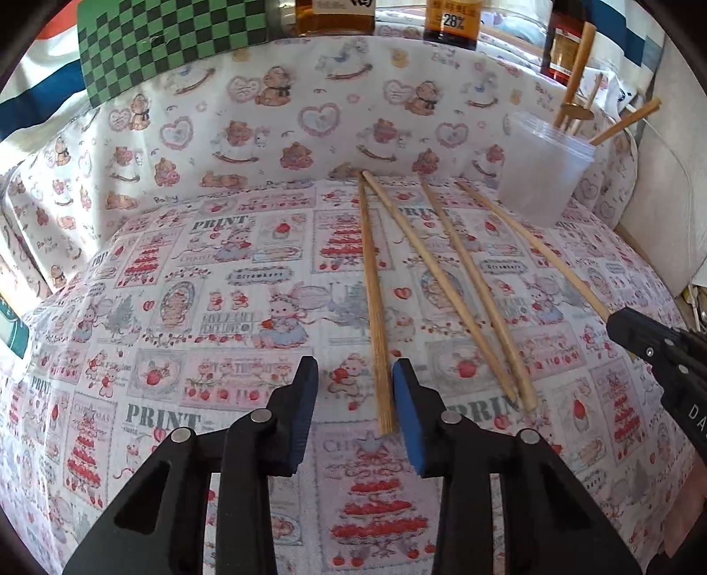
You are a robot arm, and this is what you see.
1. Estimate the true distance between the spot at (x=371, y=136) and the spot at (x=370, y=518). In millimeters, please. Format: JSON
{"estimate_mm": 279}
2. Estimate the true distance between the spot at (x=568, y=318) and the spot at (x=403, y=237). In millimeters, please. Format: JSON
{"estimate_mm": 142}
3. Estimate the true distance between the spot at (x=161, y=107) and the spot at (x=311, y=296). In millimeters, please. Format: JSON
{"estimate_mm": 221}
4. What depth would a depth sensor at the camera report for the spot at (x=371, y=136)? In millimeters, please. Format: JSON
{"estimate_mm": 222}
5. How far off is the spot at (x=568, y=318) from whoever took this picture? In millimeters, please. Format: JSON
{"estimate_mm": 152}
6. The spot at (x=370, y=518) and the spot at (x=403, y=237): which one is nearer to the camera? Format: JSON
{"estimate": "spot at (x=370, y=518)"}
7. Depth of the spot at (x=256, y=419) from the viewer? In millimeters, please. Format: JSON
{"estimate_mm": 68}
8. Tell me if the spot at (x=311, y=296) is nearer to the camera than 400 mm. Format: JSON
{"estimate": true}
